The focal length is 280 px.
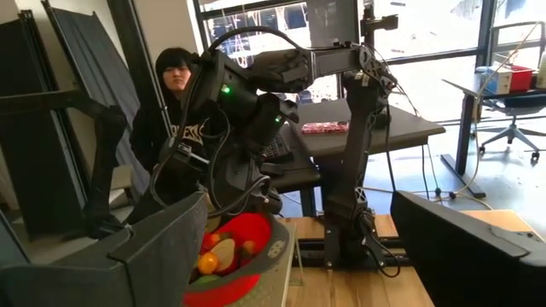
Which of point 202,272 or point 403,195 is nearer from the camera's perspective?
point 403,195

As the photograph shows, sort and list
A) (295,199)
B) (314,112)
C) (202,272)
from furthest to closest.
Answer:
(295,199) > (314,112) > (202,272)

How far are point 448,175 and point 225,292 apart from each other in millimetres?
2616

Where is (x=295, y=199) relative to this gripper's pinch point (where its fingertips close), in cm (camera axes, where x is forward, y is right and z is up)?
(194.6, 11.9, -31.8)

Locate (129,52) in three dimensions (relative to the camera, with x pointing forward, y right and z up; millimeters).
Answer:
(479, -260, 177)

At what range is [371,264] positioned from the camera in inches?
23.00

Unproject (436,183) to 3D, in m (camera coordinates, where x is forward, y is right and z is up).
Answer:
(2.345, 1.350, -0.257)

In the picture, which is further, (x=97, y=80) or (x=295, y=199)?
(x=97, y=80)

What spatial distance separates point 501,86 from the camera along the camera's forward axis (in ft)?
5.877

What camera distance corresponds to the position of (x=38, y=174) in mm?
2339

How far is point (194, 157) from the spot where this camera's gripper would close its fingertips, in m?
0.257

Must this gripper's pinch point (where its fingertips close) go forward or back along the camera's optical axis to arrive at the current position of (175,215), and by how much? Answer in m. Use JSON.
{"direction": "back", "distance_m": 0.028}

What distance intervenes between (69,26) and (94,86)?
0.504 m

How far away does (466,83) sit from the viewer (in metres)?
2.161

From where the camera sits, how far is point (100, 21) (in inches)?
107.04

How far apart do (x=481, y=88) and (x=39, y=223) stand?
3.793m

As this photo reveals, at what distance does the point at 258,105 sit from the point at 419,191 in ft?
7.594

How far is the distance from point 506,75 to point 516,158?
125.3 cm

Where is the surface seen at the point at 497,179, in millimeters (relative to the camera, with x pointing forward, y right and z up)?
(2311, 1856, -218)

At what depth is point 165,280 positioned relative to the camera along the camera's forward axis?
0.074 meters

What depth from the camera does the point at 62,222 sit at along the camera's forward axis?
8.074ft

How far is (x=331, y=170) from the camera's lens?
88.2 centimetres

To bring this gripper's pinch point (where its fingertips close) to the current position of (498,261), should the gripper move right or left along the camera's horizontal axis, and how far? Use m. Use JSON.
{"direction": "right", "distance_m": 0.039}

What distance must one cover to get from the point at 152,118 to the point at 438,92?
3.602 metres

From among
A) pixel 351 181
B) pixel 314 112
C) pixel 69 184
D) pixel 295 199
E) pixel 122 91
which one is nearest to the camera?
pixel 351 181

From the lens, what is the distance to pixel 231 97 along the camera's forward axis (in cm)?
30.8

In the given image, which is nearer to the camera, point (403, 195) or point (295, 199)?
point (403, 195)
